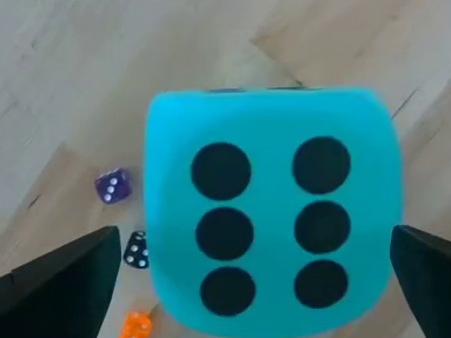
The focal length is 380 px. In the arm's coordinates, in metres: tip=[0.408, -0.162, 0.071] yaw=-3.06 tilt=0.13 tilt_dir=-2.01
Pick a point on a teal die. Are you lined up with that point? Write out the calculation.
Teal die: pixel (273, 161)
Spot straight below the gripper: (257, 236)
Gap right in the picture ≈ 0.004 m
Gap up in the picture ≈ 0.022 m
Picture right, in the arm's axes = (cos(yaw), sin(yaw)) = (cos(-3.06), sin(-3.06)) = (-0.997, -0.082)
Picture up, in the arm's axes = (-sin(yaw), cos(yaw)) = (0.082, -0.997)
Move = gap right × picture right + gap up × picture up = 0.004 × (-0.997, -0.082) + 0.022 × (0.082, -0.997) = (-0.002, -0.022) m
New position = tip + move = (0.408, -0.162) + (-0.002, -0.022) = (0.406, -0.184) m
Distance to move = √((-0.002)² + (-0.022)²) = 0.022 m
Lined up (within 0.02 m)? 0.022 ≥ 0.02, so no
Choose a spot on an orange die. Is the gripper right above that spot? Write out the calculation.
Orange die: pixel (138, 324)
Spot straight below the gripper: (257, 236)
Gap right in the picture ≈ -0.051 m
Gap up in the picture ≈ -0.079 m
Picture right, in the arm's axes = (cos(yaw), sin(yaw)) = (cos(-3.06), sin(-3.06)) = (-0.997, -0.082)
Picture up, in the arm's axes = (-sin(yaw), cos(yaw)) = (0.082, -0.997)
Move = gap right × picture right + gap up × picture up = -0.051 × (-0.997, -0.082) + (-0.079) × (0.082, -0.997) = (0.044, 0.083) m
New position = tip + move = (0.408, -0.162) + (0.044, 0.083) = (0.452, -0.079) m
Distance to move = √(0.044² + 0.083²) = 0.094 m
Lined up (within 0.02 m)? 0.094 ≥ 0.02, so no
